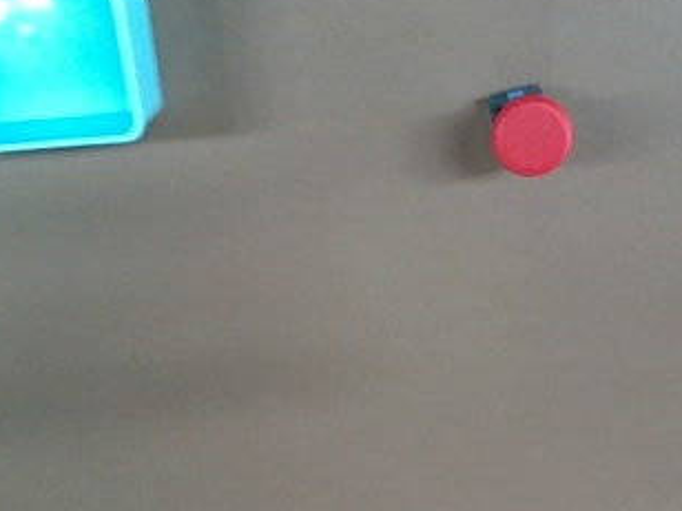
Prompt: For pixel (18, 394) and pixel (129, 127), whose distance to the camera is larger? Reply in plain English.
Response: Between pixel (18, 394) and pixel (129, 127), the one lying at greater depth is pixel (18, 394).

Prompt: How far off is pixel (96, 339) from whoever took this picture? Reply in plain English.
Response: Along the camera's viewing axis, pixel (96, 339) is 527 millimeters out.

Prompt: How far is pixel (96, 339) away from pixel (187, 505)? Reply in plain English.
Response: The segment joining pixel (96, 339) and pixel (187, 505) has a length of 123 millimeters.

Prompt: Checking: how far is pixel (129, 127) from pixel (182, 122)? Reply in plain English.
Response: distance from pixel (129, 127) to pixel (182, 122) is roughly 54 millimeters

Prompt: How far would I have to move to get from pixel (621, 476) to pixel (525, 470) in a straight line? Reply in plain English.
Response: Measured point to point, pixel (621, 476) and pixel (525, 470) are 63 millimeters apart.

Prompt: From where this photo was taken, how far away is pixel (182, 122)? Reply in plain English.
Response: The distance between the lens and pixel (182, 122) is 494 millimeters.

